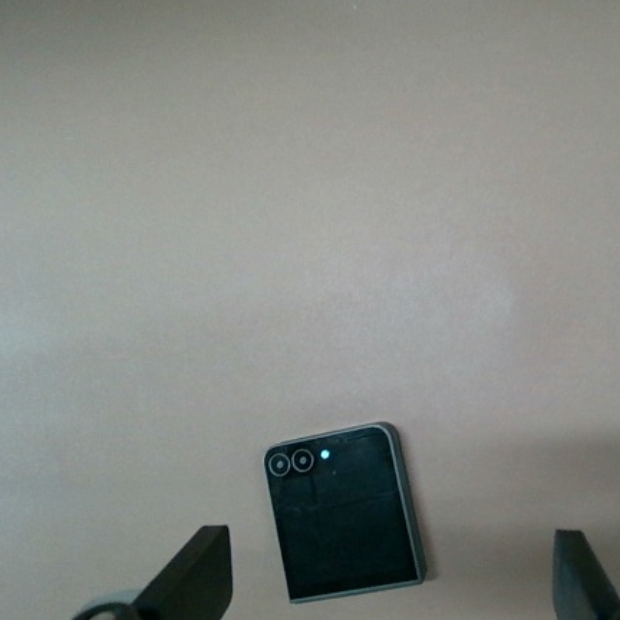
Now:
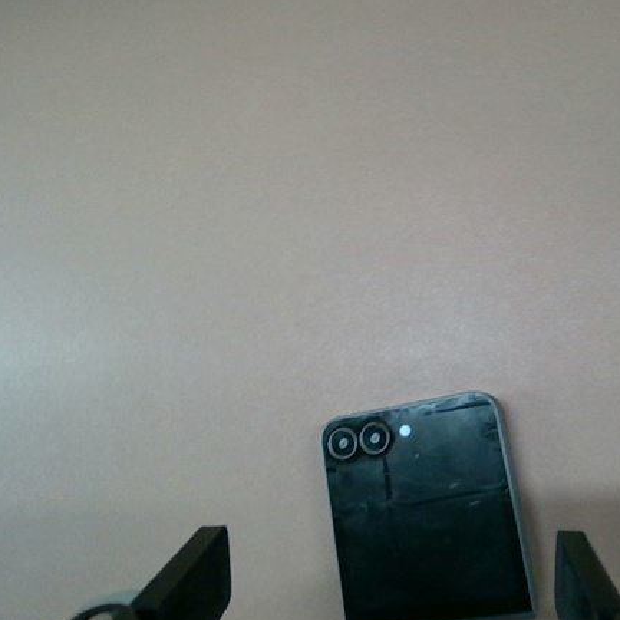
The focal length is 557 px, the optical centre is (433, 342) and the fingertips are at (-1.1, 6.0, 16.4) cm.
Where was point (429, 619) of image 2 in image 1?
[347, 588]
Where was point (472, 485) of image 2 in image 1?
[374, 493]
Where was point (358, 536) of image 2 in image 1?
[294, 531]
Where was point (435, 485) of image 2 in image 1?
[348, 493]
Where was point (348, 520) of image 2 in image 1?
[286, 520]
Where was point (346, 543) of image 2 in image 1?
[286, 536]
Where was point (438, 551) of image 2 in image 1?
[352, 540]
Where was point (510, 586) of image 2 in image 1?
[403, 561]
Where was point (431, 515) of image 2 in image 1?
[345, 515]
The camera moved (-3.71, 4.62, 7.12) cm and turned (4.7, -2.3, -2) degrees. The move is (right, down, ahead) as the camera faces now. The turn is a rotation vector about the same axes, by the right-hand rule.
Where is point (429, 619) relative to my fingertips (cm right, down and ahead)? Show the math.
Same point in image 1: (347, 588)
Lens distortion: small
With the camera's turn undone = (347, 588) rotated by (-4.7, 2.3, 2) degrees = (357, 640)
Parallax in x = 357 − 429 = -72 px
Pixels from centre = 357 − 433 = -76 px
Depth = (focal length × move right − pixels from centre × move ahead) / parallax = (557 × (-3.71) − (-76) × 7.12) / (-72) = (-2066.47 − (-541.12)) / (-72) = -1525.35 / (-72) = 21.2 cm
Right of the camera = (x − centre x) × depth / focal length = (429 − 433) × 21.2 / 557 = -0.2 cm
Down from the camera = (y − centre y) × depth / focal length = (619 − 342) × 21.2 / 557 = 10.5 cm
Offset = (right, down, depth) − fingertips = (-0.2, 10.5, 21.2) − (-1.1, 6.0, 16.4) = (0.9, 4.5, 4.8) cm
Would closing now pinch that exact spot? no
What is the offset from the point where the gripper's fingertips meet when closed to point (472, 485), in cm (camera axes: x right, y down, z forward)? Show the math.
Same point in image 1: (374, 493)
Lens distortion: small
With the camera's turn undone = (374, 493) rotated by (-4.7, 2.3, 2) degrees = (389, 541)
Parallax in x = 389 − 472 = -83 px
Pixels from centre = 389 − 433 = -44 px
Depth = (focal length × move right − pixels from centre × move ahead) / parallax = (557 × (-3.71) − (-44) × 7.12) / (-83) = (-2066.47 − (-313.28)) / (-83) = -1753.19 / (-83) = 21.1 cm
Right of the camera = (x − centre x) × depth / focal length = (472 − 433) × 21.1 / 557 = 1.5 cm
Down from the camera = (y − centre y) × depth / focal length = (485 − 342) × 21.1 / 557 = 5.4 cm
Offset = (right, down, depth) − fingertips = (1.5, 5.4, 21.1) − (-1.1, 6.0, 16.4) = (2.6, -0.6, 4.7) cm
Would closing now pinch that exact spot? no
